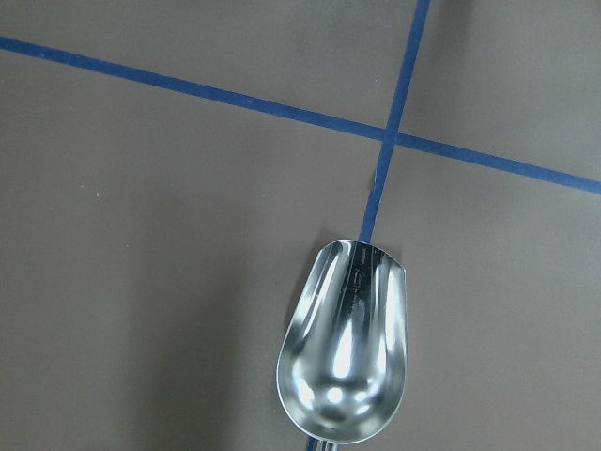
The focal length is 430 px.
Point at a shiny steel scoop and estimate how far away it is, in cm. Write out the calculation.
Pixel: (343, 354)
Endpoints: (284, 339), (406, 351)
Span in pixels = √((406 - 284)² + (351 - 339)²) = 123 px
Physical span ≈ 9.6 cm
Depth = focal length · physical span / span in pixels = 430 · 9.6 / 123 = 33.6 cm
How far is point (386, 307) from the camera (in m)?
0.342
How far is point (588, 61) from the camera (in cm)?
35.9
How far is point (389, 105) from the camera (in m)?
0.355
